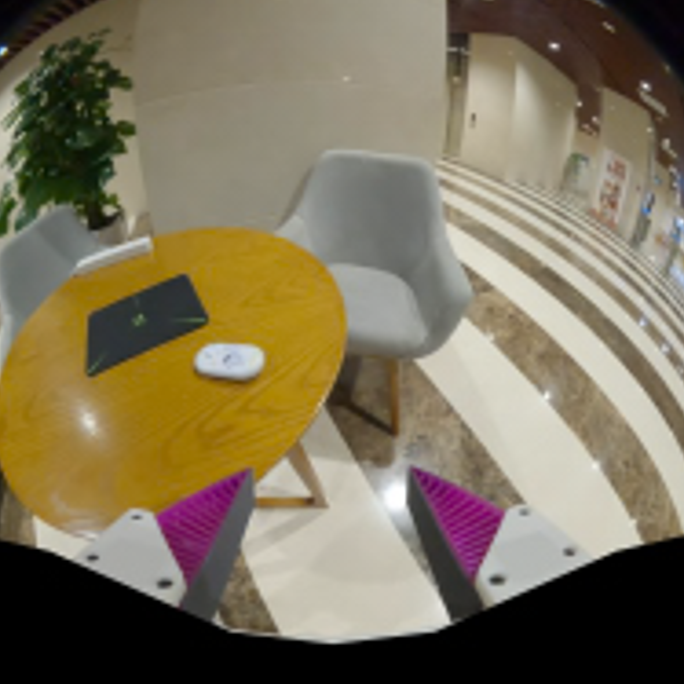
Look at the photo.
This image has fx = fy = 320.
Compute the depth of the spot at (x=228, y=360) in camera coordinates.
17.3 in
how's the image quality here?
a bit blurry, with fisheye distortion
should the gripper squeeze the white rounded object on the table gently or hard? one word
gently
Guess how far the round yellow-orange wooden worktop at (x=107, y=422) is from the lens.
14.3 in
please estimate depth for the pale grey moulded chair at (x=385, y=246)
50.1 in
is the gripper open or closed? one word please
open
